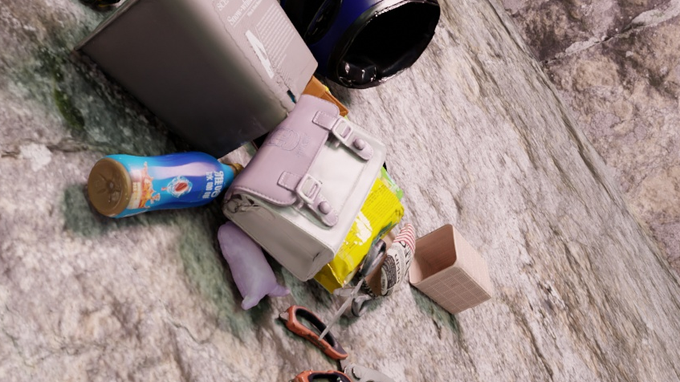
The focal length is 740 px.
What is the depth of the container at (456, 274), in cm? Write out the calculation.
Opposite edges: (428, 233), (466, 309)
Real size: about 13.7 cm
Size in pixels = sqrt((466 - 428)^2 + (309 - 233)^2) = 85 px
Distance from the camera = focal length * real size / size in pixels = 740 * 13.7 / 85 = 119.3 cm
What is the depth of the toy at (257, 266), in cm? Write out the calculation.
Opposite edges: (226, 222), (257, 304)
Real size: about 10.2 cm
Size in pixels = sqrt((257 - 226)^2 + (304 - 222)^2) = 88 px
Distance from the camera = focal length * real size / size in pixels = 740 * 10.2 / 88 = 85.8 cm
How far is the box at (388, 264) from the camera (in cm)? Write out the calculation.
Opposite edges: (414, 228), (370, 291)
Real size: about 11.4 cm
Size in pixels = sqrt((414 - 370)^2 + (291 - 228)^2) = 77 px
Distance from the camera = focal length * real size / size in pixels = 740 * 11.4 / 77 = 109.6 cm
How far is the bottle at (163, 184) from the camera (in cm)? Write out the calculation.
Opposite edges: (86, 186), (233, 180)
Real size: about 16.5 cm
Size in pixels = sqrt((233 - 86)^2 + (186 - 180)^2) = 147 px
Distance from the camera = focal length * real size / size in pixels = 740 * 16.5 / 147 = 83.1 cm
